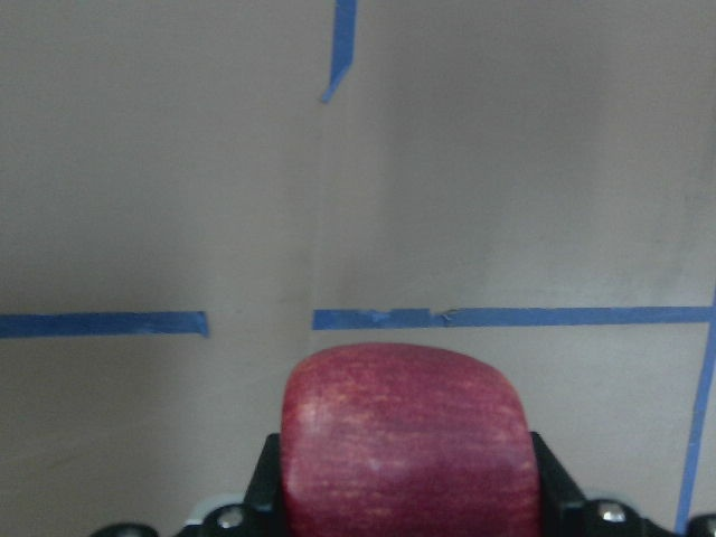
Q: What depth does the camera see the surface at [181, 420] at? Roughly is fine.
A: ~24cm
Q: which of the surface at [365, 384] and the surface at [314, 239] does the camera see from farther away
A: the surface at [314, 239]
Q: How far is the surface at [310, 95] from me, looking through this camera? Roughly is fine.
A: ~23cm
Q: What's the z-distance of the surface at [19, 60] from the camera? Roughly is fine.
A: ~20cm
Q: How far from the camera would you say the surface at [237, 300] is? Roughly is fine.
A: ~24cm
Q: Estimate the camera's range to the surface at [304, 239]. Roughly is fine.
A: ~24cm
